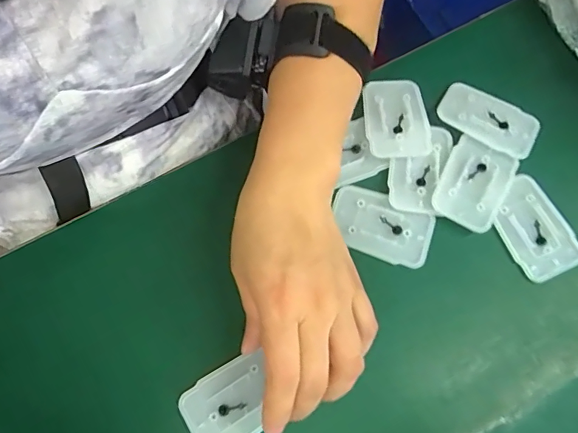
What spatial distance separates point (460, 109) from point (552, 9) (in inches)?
4.05

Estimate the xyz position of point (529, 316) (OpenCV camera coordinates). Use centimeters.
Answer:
(15.2, 6.3, 29.0)

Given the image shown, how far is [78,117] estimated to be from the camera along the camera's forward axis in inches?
8.07

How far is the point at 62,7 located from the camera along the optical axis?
166 mm

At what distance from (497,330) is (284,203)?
0.160 m

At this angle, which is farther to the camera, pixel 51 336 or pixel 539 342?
pixel 51 336

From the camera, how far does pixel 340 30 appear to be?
271mm

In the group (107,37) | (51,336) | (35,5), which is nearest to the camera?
(35,5)

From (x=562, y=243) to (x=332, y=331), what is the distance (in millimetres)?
174

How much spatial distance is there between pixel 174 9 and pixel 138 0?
22 mm

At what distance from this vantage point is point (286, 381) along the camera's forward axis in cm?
22.6

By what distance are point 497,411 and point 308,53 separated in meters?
0.244

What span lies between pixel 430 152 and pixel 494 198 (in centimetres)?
5.3

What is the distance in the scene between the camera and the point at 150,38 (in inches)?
7.67

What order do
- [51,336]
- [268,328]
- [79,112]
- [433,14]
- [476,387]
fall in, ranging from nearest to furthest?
[79,112], [268,328], [476,387], [51,336], [433,14]

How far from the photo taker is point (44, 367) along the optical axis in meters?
0.310

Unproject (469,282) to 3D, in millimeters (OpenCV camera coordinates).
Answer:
(118, 43, 299)

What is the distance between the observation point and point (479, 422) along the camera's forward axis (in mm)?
274

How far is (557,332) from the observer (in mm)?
289

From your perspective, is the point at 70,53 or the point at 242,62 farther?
the point at 242,62

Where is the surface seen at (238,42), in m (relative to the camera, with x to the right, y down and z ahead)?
(-0.033, -0.114, 0.285)

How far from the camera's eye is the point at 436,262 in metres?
0.303

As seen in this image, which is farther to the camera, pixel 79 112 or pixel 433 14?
pixel 433 14
